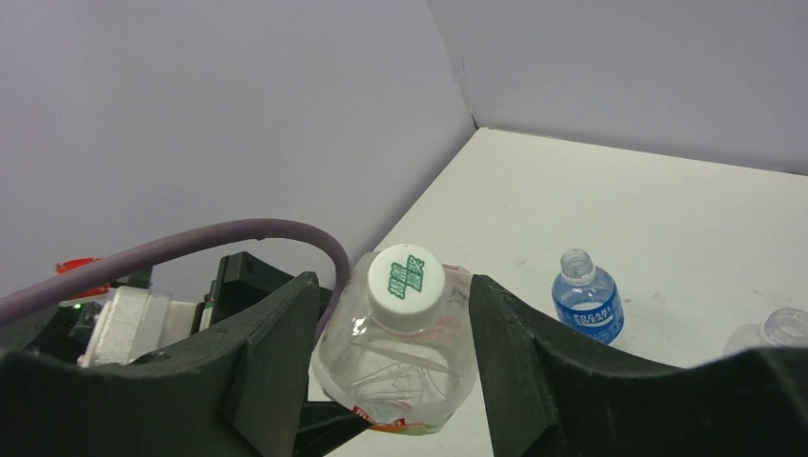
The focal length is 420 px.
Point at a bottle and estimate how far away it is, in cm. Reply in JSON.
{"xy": [393, 362], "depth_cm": 17.6}
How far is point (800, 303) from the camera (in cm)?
46.5
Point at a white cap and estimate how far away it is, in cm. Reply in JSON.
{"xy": [405, 275], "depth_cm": 15.4}
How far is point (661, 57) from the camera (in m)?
0.569
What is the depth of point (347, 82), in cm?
69.5
